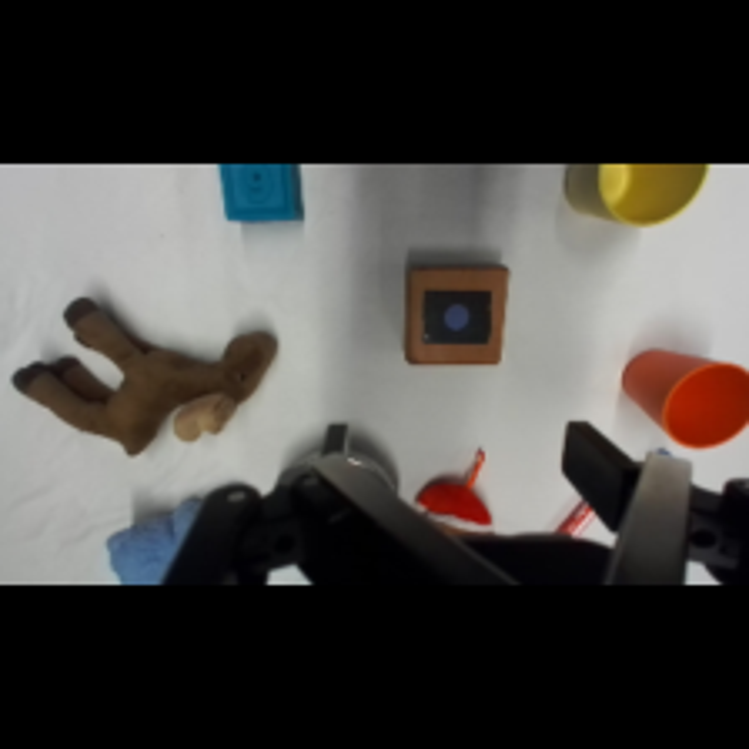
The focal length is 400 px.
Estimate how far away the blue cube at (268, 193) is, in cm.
31.2
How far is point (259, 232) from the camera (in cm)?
37.5
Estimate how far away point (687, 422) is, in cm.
38.4
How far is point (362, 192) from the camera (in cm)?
36.5
